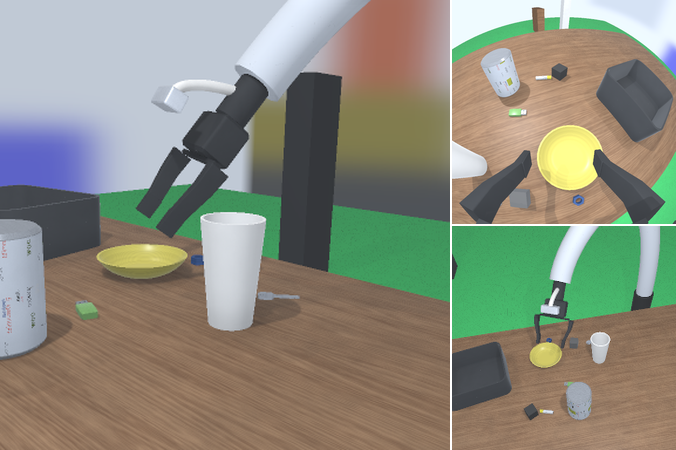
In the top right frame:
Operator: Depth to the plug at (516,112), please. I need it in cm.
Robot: 22.9 cm.
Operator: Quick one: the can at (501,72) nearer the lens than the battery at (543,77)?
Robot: Yes.
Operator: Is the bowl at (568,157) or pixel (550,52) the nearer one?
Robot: The bowl at (568,157).
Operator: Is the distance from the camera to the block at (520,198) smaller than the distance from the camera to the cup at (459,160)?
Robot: No.
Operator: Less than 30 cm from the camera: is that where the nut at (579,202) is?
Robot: Yes.
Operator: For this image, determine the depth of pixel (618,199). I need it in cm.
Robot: 15.7 cm.
